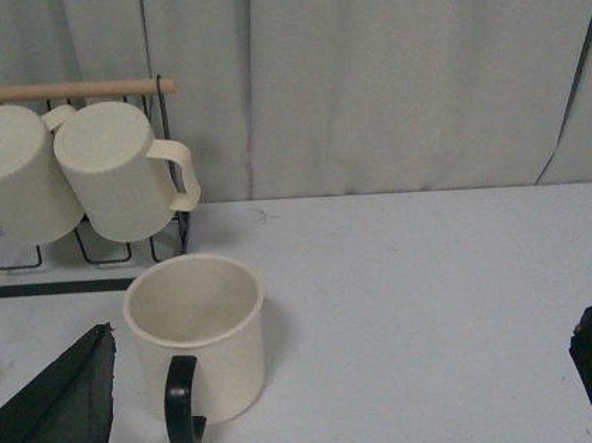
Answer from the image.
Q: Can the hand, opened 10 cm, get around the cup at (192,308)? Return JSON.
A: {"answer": true}
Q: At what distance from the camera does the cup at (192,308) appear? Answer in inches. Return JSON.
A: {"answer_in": 17.1}
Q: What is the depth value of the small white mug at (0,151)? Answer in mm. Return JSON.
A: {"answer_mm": 408}
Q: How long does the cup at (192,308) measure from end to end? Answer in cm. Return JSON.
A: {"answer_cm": 11.6}
